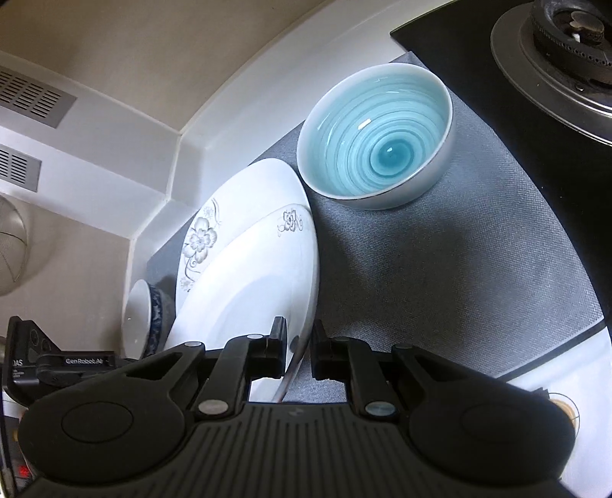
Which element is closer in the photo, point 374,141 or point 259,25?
point 374,141

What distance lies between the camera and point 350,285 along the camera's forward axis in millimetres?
198

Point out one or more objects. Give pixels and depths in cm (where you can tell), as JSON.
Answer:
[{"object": "small blue swirl bowl", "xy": [377, 134], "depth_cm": 20.7}, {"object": "gas stove burner", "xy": [566, 46]}, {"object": "blue-rimmed bowl", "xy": [140, 318], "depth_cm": 31.4}, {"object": "larger plate", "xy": [245, 192], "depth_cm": 28.0}]

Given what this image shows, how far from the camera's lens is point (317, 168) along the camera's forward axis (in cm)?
20.2

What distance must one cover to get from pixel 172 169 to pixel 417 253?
14.81 inches

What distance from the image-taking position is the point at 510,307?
0.123m

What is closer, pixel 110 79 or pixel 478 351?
pixel 478 351

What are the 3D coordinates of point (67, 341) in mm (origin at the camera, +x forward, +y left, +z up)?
(294, 332, -120)

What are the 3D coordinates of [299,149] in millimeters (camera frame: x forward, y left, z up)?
(201, 0, 81)

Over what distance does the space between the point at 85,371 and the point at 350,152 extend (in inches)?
11.09

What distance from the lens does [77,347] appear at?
0.997 ft

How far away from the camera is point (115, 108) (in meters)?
0.332

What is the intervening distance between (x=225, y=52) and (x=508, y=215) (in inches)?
15.53

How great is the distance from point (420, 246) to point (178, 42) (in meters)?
0.397

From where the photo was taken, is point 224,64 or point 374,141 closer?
point 374,141

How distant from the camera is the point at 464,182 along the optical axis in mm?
158

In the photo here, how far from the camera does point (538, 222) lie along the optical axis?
120mm

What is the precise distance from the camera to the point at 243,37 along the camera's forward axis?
11.79 inches
